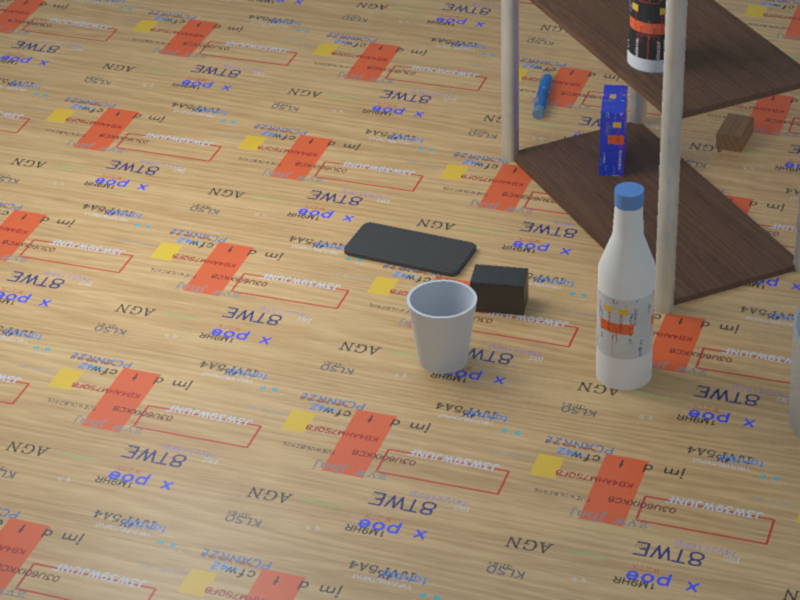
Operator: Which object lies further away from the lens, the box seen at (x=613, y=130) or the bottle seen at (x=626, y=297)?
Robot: the box
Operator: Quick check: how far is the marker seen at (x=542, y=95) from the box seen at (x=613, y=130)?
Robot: ~0.2 meters
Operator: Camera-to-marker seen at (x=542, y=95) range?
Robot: ~2.9 meters
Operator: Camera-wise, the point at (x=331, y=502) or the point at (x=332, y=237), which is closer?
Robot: the point at (x=331, y=502)
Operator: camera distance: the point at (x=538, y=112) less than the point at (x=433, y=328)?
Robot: no
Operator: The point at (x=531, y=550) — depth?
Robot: ~2.2 meters
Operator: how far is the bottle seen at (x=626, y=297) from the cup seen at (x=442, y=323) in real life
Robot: ~0.2 meters
